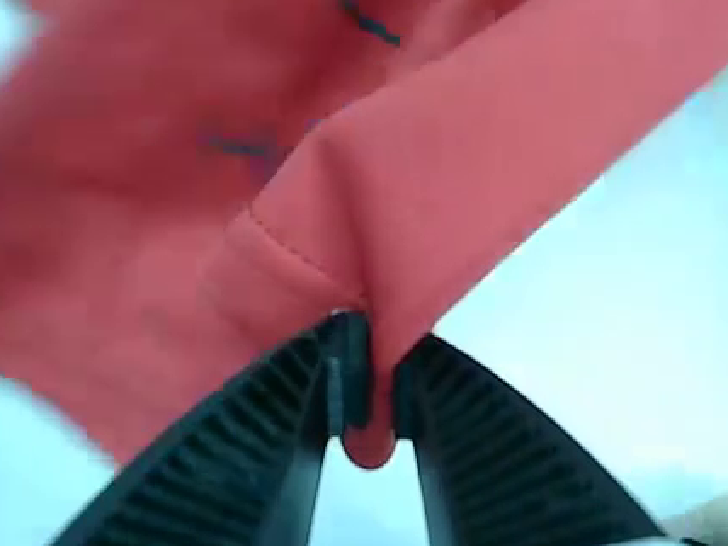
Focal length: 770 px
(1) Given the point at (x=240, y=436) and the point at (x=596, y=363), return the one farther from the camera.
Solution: The point at (x=596, y=363)
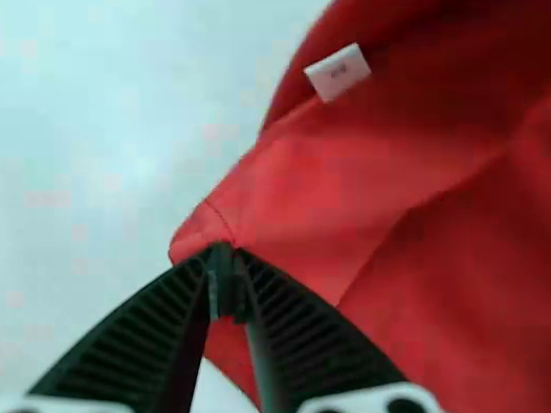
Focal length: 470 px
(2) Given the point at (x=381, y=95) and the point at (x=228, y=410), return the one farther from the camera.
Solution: The point at (x=228, y=410)
